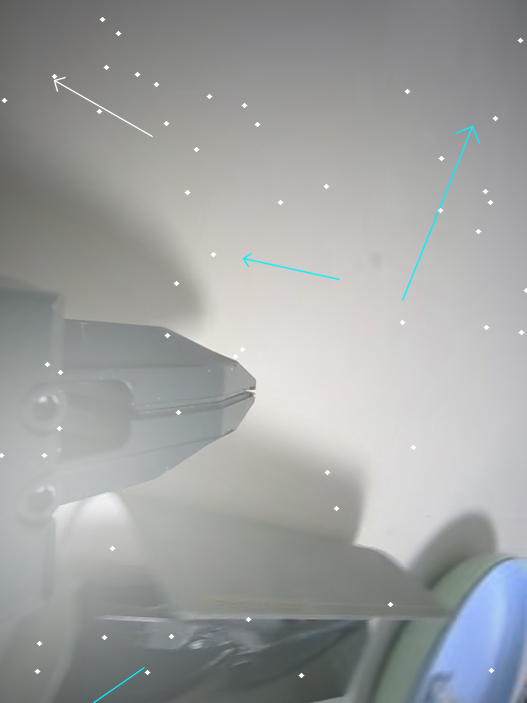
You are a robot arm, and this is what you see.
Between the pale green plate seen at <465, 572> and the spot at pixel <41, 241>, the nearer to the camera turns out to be the spot at pixel <41, 241>.
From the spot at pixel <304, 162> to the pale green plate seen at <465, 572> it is 0.269 m.
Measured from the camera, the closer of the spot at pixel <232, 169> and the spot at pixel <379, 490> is the spot at pixel <232, 169>.
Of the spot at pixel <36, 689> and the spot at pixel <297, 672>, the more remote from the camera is the spot at pixel <297, 672>.
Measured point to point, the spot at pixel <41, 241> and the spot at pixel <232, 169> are 0.065 m apart.
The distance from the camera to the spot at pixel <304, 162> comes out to 0.160 m.
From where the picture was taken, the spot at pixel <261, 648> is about 0.144 m away.
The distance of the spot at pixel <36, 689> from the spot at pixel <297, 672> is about 0.094 m.
